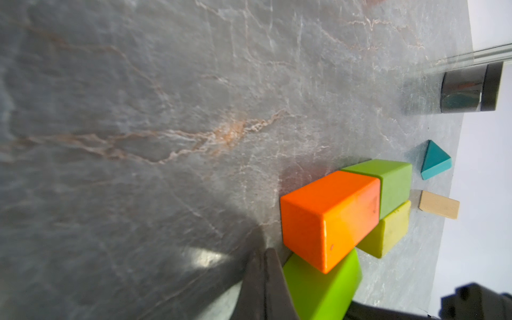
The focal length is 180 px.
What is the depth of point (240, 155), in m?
0.085
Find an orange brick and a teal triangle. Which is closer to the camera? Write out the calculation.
Orange brick: at (329, 212), depth ≈ 8.3 cm
Teal triangle: at (436, 156), depth ≈ 27.4 cm
Depths: 8.3 < 27.4
Closer to the camera: orange brick
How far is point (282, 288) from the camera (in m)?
0.069
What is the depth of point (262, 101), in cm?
8.9
